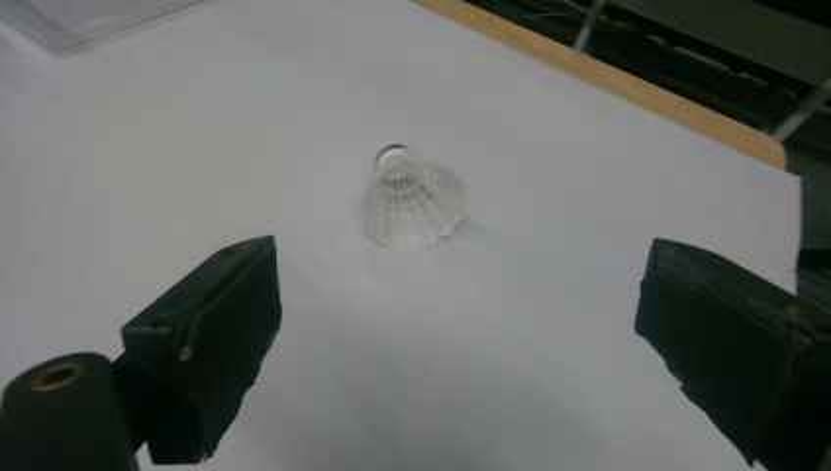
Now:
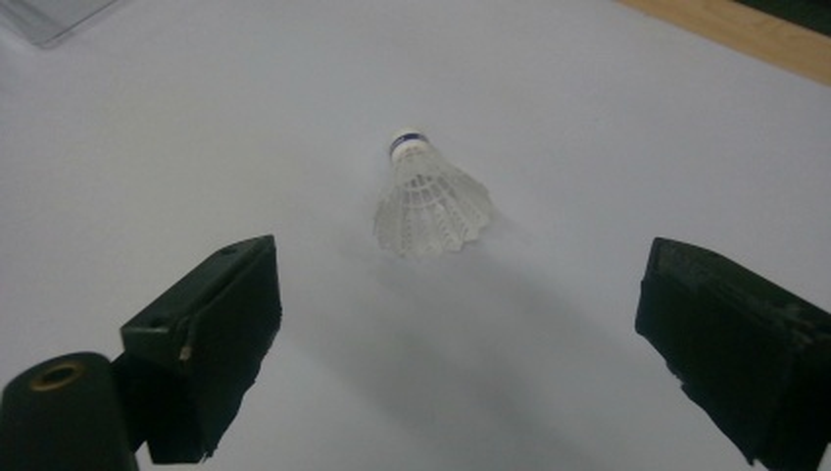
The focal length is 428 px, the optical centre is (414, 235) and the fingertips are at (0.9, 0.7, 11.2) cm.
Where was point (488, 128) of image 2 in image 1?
[461, 149]
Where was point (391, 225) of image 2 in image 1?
[374, 221]
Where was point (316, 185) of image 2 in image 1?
[307, 186]
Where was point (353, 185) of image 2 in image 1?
[341, 187]
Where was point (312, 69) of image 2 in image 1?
[307, 92]
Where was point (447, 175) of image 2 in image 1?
[426, 181]
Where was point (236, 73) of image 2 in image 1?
[239, 91]
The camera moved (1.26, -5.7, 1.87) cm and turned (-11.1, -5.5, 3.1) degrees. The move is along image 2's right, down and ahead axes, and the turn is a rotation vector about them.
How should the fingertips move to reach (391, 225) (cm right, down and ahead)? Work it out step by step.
Same point in image 1: (374, 221)
Lens distortion: small
Corrected for the turn = (374, 221) rotated by (11.1, 5.5, -3.1) degrees = (412, 138)
Shift in y = 138 - 225 = -87 px
Pixels from centre = 138 - 235 = -97 px
Depth = (focal length × move down - pixels from centre × move ahead) / shift = (428 × (-5.7) - (-97) × 1.87) / (-87) = (-2439.6 - (-181.39)) / (-87) = -2258.21 / (-87) = 26.0 cm
Right of the camera = (x - centre x) × depth / focal length = (391 - 414) × 26.0 / 428 = -1.4 cm
Down from the camera = (y - centre y) × depth / focal length = (225 - 235) × 26.0 / 428 = -0.6 cm
Offset = (right, down, depth) - fingertips = (-1.4, -0.6, 26.0) - (0.9, 0.7, 11.2) = (-2.3, -1.3, 14.8) cm
Would closing now pinch that exact spot? no
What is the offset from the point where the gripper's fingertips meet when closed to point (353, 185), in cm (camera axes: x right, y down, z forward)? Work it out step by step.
Same point in image 1: (341, 187)
Lens distortion: small
Corrected for the turn = (341, 187) rotated by (11.1, 5.5, -3.1) degrees = (376, 104)
Shift in y = 104 - 185 = -81 px
Pixels from centre = 104 - 235 = -131 px
Depth = (focal length × move down - pixels from centre × move ahead) / shift = (428 × (-5.7) - (-131) × 1.87) / (-81) = (-2439.6 - (-244.97)) / (-81) = -2194.63 / (-81) = 27.1 cm
Right of the camera = (x - centre x) × depth / focal length = (353 - 414) × 27.1 / 428 = -3.9 cm
Down from the camera = (y - centre y) × depth / focal length = (185 - 235) × 27.1 / 428 = -3.2 cm
Offset = (right, down, depth) - fingertips = (-3.9, -3.2, 27.1) - (0.9, 0.7, 11.2) = (-4.8, -3.9, 15.9) cm
Would closing now pinch that exact spot? no
